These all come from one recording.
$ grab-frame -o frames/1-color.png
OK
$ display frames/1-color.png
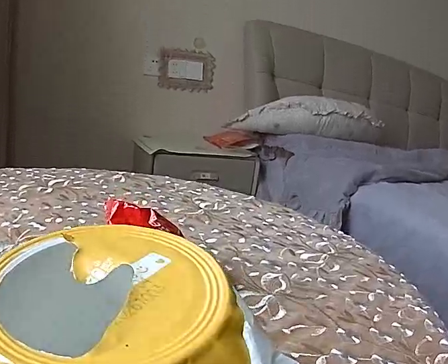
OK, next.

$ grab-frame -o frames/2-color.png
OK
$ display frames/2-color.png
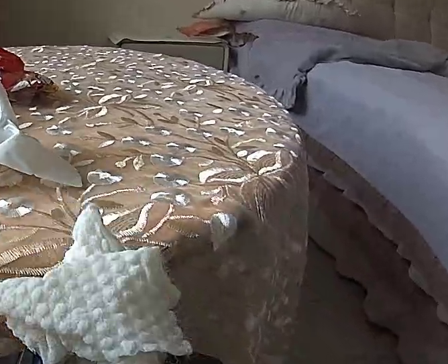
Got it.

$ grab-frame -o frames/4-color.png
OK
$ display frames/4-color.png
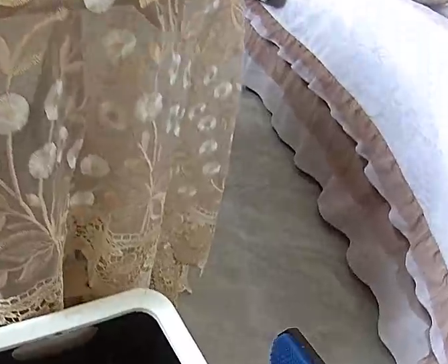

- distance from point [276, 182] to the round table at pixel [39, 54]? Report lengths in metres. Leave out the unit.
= 0.89
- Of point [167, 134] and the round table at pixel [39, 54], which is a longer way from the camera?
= point [167, 134]
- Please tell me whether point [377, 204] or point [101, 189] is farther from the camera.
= point [377, 204]
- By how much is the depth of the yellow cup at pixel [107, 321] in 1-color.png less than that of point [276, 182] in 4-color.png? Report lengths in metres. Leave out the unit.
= 0.98
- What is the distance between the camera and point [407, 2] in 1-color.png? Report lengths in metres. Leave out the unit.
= 2.29
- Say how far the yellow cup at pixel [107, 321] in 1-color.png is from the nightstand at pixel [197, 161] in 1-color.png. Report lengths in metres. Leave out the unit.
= 1.60
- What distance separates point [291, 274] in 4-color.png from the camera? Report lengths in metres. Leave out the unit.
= 0.83
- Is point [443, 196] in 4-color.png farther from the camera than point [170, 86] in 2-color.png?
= yep
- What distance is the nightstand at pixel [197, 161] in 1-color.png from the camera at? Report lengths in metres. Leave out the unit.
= 1.66
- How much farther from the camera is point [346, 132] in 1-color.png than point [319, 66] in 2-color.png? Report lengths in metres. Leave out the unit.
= 0.52
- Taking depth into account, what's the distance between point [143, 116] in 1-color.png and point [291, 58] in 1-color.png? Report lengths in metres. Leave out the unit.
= 0.79
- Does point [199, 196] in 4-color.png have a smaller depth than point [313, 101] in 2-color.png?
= yep
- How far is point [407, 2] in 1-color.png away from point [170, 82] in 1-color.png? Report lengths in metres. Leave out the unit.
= 1.68
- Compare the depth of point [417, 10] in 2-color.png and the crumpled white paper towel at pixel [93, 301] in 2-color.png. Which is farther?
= point [417, 10] in 2-color.png
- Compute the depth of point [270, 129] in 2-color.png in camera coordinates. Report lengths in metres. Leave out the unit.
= 0.40
